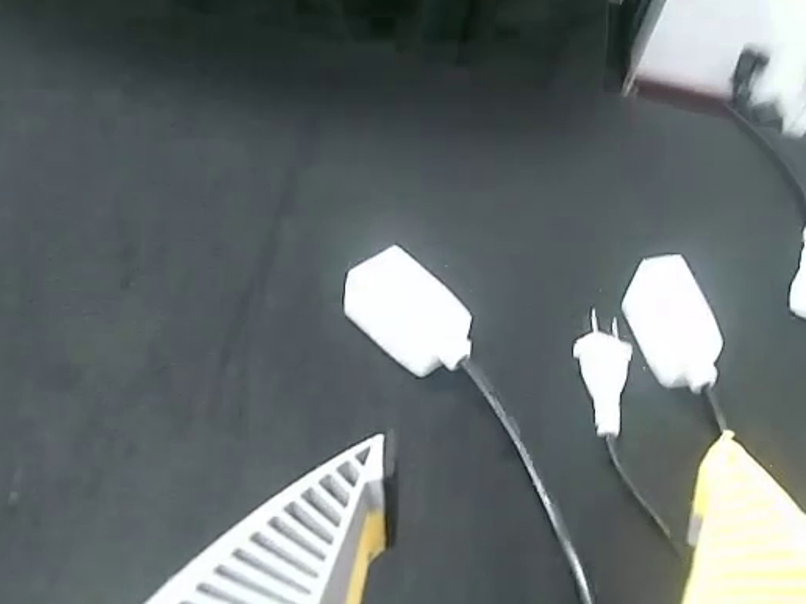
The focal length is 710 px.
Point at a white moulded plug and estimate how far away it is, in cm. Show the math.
Pixel: (666, 306)
Edge pixels: (642, 262), (705, 388)
Size in the image = sqrt((705 - 642)^2 + (388 - 262)^2) = 141 px
Real size: about 6.1 cm
Distance = focal length * real size / size in the image = 710 * 6.1 / 141 = 30.7 cm
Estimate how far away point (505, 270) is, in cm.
33.0
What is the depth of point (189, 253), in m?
0.304
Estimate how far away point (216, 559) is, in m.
0.092
